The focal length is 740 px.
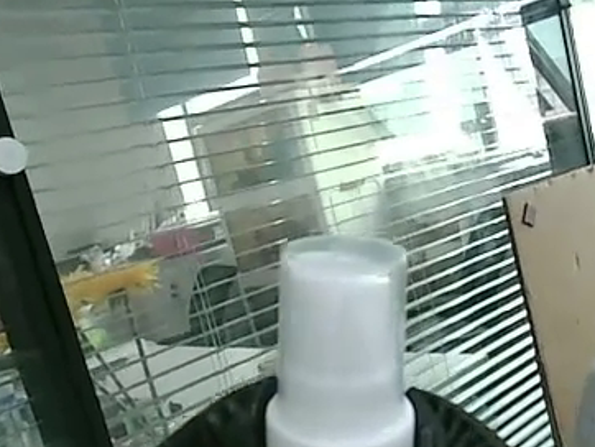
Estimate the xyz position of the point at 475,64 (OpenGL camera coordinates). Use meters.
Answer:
(0.253, 0.225, -1.052)

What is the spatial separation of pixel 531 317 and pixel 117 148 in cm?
64.5

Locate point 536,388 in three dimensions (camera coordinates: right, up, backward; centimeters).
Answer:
(36.6, -25.2, -109.0)

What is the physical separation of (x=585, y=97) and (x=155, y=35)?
2.599 ft

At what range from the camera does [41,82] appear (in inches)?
26.41

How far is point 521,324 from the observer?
1.08m

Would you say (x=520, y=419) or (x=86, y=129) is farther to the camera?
(x=520, y=419)

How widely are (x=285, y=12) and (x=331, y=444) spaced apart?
78.4 cm

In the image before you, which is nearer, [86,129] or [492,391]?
[86,129]

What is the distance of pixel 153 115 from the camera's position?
734 mm

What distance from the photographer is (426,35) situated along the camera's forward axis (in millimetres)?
991

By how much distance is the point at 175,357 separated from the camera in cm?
72.0

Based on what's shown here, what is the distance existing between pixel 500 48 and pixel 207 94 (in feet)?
1.69

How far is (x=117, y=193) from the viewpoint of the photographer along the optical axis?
0.70 meters

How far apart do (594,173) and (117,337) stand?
0.83 m

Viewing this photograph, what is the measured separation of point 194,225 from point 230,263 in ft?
0.18

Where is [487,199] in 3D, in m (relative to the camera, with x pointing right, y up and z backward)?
(0.272, 0.035, -1.048)

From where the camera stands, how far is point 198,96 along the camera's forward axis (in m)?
0.77

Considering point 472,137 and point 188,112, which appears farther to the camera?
point 472,137

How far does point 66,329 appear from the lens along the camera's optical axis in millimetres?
649

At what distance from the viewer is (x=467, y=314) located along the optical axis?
1004mm
